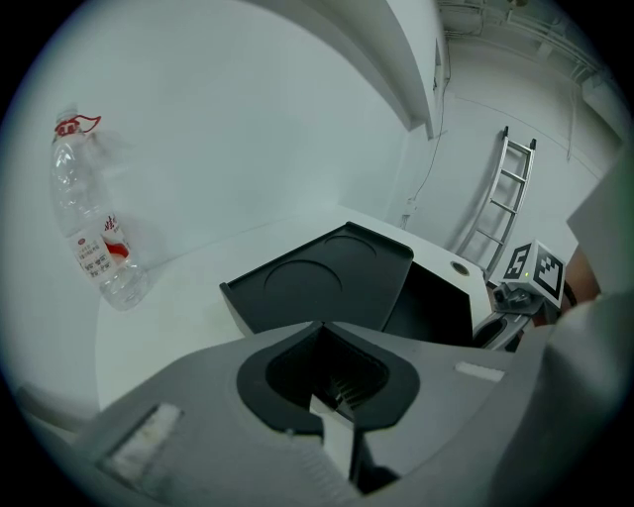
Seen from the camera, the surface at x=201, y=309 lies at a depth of 179 mm.
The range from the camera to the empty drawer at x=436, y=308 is 225 mm.
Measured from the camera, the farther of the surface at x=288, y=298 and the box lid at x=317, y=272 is the box lid at x=317, y=272.
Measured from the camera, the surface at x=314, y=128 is 354 mm away.
